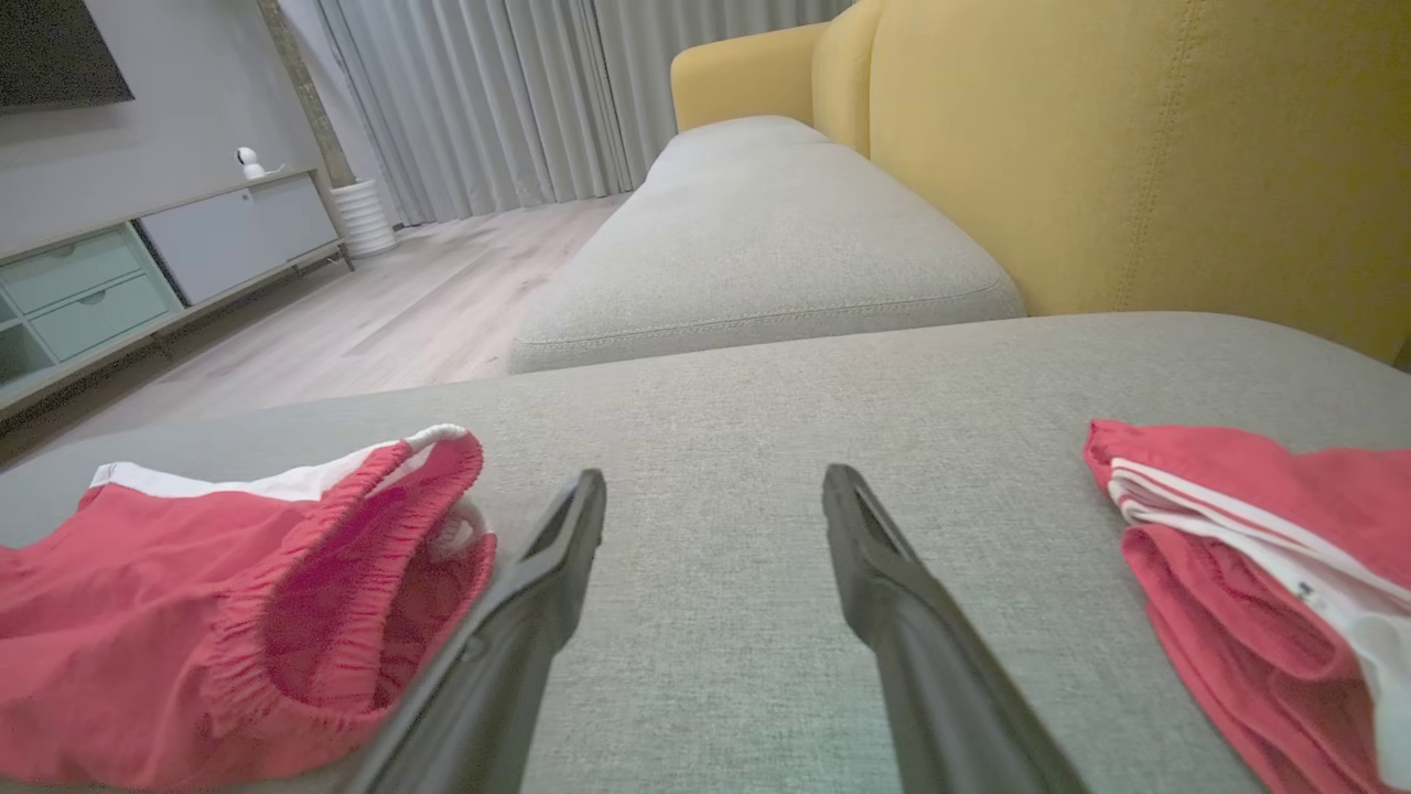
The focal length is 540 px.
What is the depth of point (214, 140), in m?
2.332
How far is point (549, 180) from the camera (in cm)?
345.2
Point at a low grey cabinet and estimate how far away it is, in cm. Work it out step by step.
Location: (167, 254)
Edges: (223, 194), (257, 275)
Apparent size = √((257 - 223)² + (275 - 194)²) = 88 px
True size ≈ 32.0 cm
Distance from the camera = focal length · true size / apparent size = 540 · 32.0 / 88 = 196.4 cm
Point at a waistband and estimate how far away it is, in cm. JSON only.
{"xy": [332, 572], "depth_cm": 16.4}
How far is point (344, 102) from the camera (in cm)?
315.8
